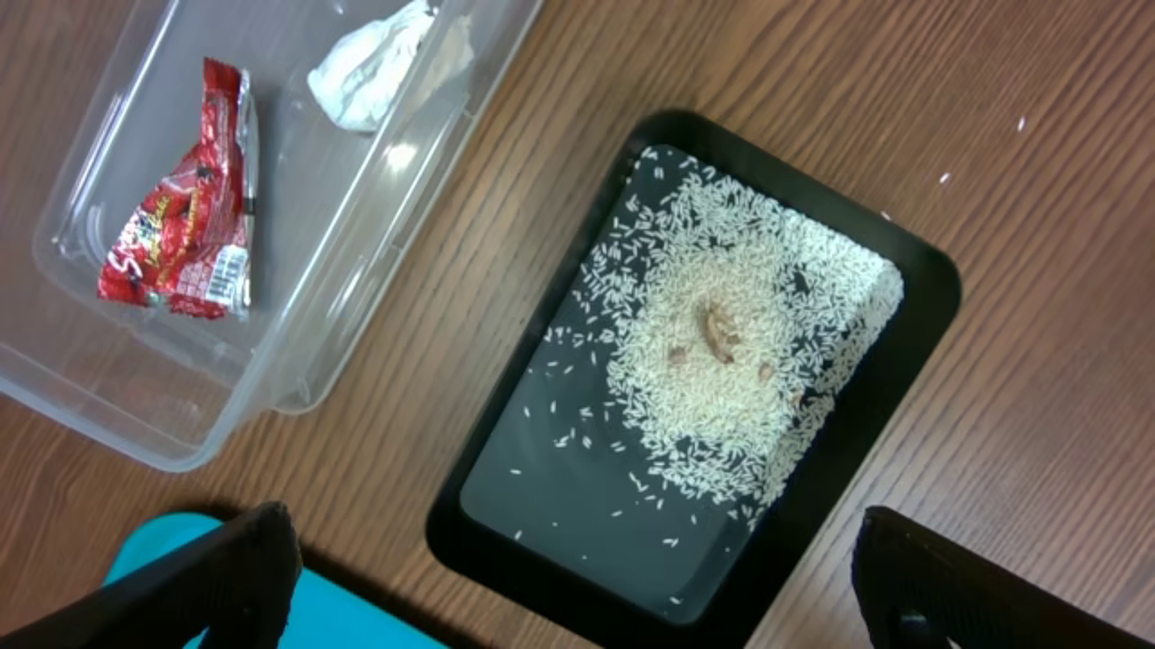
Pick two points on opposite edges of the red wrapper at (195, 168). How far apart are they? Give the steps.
Physical span ≈ 13.0 cm
Opposite edges: (169, 307), (216, 61)
Apparent span = √((216 − 169)² + (307 − 61)²) = 250 px
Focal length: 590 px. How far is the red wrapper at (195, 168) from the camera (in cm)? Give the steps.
Depth = focal length × physical span ÷ apparent span = 590 × 13.0 ÷ 250 = 30.7 cm
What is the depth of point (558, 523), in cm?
35.3
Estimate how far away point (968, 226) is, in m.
0.324
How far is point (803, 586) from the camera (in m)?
0.356
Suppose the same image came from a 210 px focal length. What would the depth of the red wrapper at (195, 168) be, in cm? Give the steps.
Depth = focal length × physical span ÷ apparent span = 210 × 13.0 ÷ 250 = 10.9 cm
